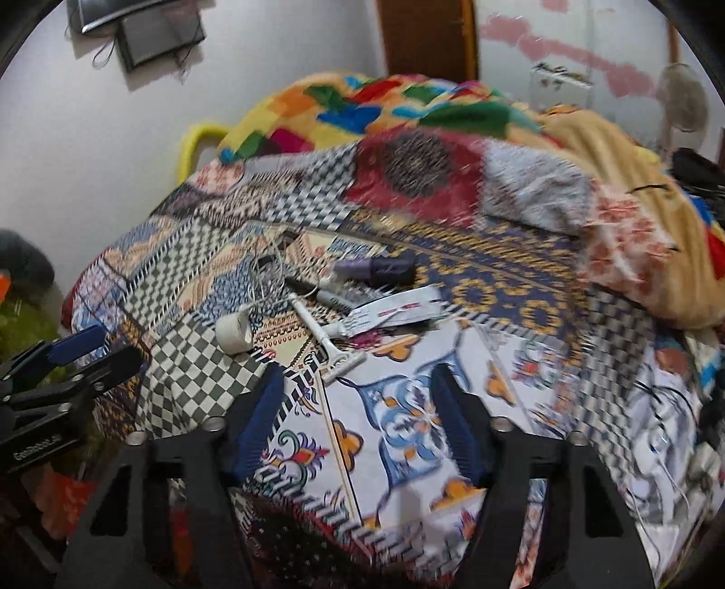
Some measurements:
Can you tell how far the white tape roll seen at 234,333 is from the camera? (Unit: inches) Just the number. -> 9.3
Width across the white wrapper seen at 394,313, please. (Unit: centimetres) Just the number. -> 2.7
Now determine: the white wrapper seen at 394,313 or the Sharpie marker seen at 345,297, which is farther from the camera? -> Sharpie marker
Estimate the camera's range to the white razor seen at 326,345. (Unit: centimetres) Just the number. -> 24.2
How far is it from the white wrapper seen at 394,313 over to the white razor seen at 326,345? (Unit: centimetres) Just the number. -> 6.5
